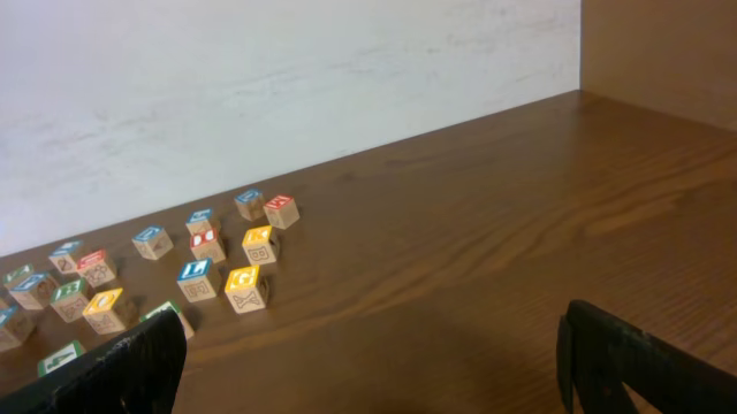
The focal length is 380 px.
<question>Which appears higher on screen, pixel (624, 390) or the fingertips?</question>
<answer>the fingertips</answer>
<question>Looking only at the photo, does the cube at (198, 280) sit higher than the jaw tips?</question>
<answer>yes</answer>
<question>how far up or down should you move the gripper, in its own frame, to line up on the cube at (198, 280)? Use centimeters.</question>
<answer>15.0 down</answer>
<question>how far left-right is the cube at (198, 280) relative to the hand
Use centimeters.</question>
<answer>16.7 left</answer>
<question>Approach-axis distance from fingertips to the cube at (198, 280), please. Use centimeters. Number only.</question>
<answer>23.2</answer>
